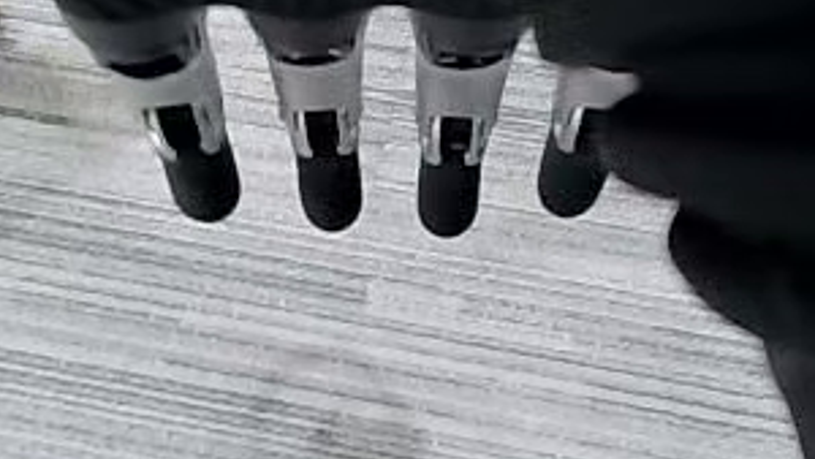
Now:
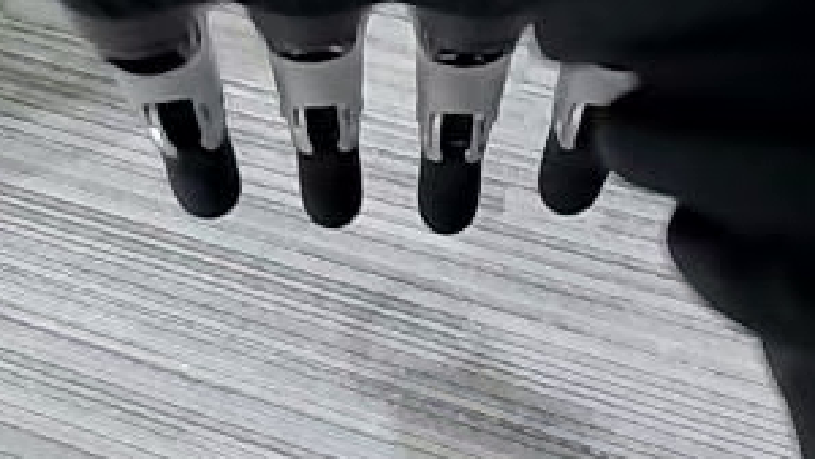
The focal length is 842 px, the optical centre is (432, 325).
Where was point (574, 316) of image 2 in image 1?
[445, 402]
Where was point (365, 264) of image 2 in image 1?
[235, 368]
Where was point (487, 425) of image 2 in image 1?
out of view
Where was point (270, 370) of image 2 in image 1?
out of view
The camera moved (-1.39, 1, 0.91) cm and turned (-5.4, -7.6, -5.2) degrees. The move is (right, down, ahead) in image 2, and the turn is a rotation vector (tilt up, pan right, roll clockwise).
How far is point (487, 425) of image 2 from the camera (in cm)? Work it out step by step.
In image 1: out of view, so can't triangulate
Depth: about 58.8 cm
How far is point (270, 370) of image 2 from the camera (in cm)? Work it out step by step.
In image 1: out of view, so can't triangulate
Depth: about 61.1 cm
